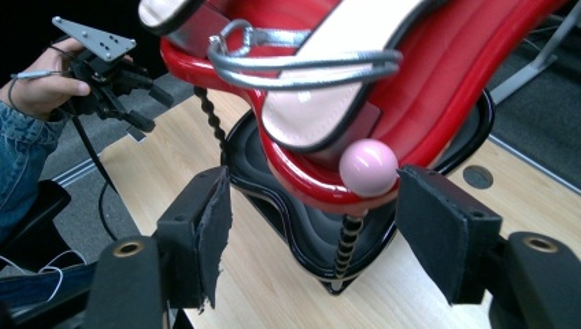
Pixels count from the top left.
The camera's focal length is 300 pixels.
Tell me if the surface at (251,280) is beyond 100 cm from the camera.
No

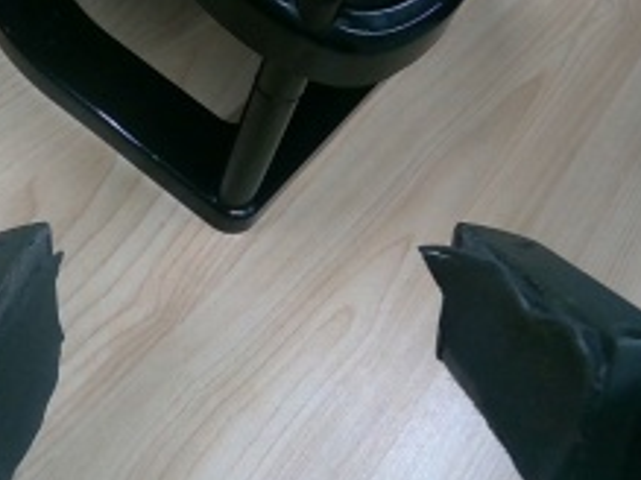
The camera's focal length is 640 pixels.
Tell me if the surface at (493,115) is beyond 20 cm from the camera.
Yes

